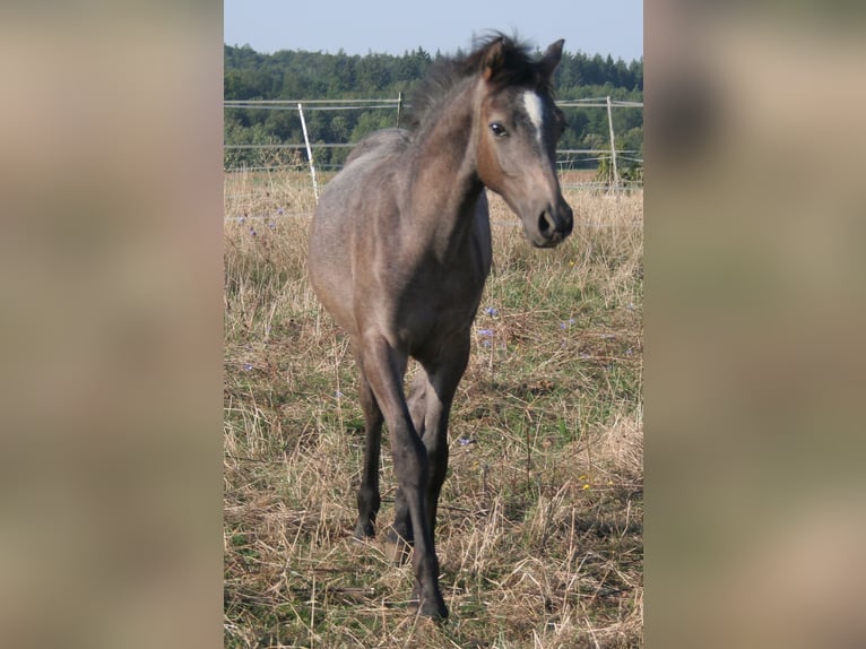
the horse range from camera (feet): 11
